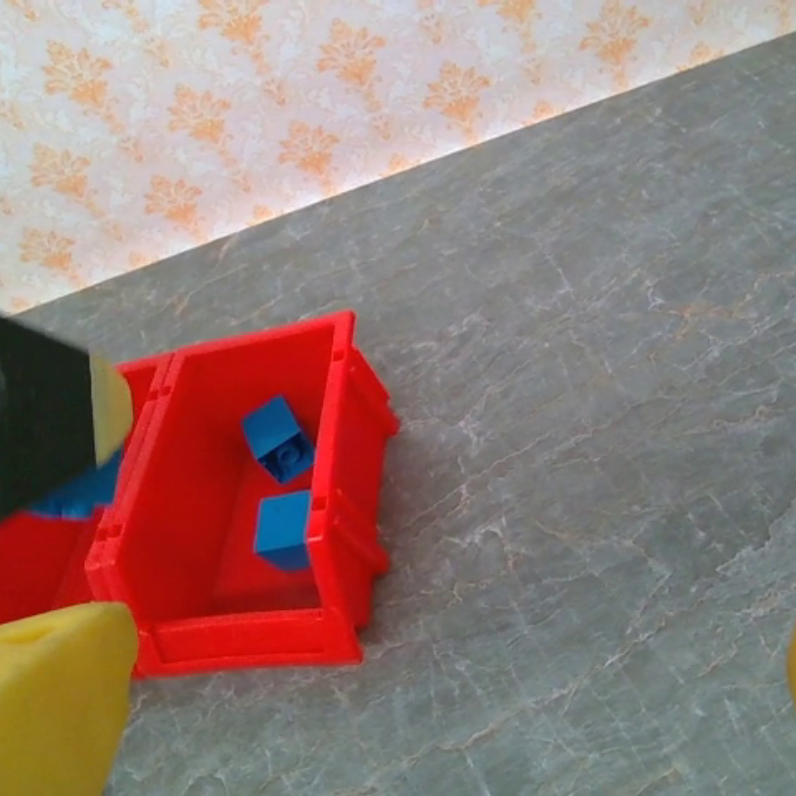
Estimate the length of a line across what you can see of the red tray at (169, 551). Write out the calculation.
Real span ~ 18.3 cm
Opposite edges: (150, 359), (171, 674)
Span in the image = sqrt((171 - 150)**2 + (674 - 359)**2) = 316 px
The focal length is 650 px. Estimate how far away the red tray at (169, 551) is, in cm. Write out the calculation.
Distance = focal length * real span / span in the image = 650 * 18.3 / 316 = 37.6 cm
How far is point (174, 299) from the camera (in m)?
0.58
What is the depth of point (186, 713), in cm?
34.0
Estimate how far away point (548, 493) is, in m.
0.35
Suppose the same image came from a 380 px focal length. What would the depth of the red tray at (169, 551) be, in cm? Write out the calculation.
Distance = focal length * real span / span in the image = 380 * 18.3 / 316 = 22.0 cm
